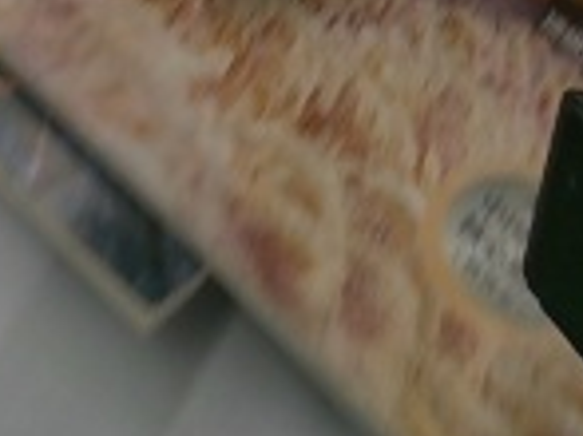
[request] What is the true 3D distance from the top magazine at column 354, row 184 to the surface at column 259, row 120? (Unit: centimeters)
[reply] 1.8 centimeters
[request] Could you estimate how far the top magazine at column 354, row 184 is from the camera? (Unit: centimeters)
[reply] 14.3 centimeters
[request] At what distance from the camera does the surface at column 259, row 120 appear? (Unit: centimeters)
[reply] 14.4 centimeters
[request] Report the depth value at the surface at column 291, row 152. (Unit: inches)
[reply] 5.6 inches
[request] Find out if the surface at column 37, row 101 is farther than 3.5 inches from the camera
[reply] yes
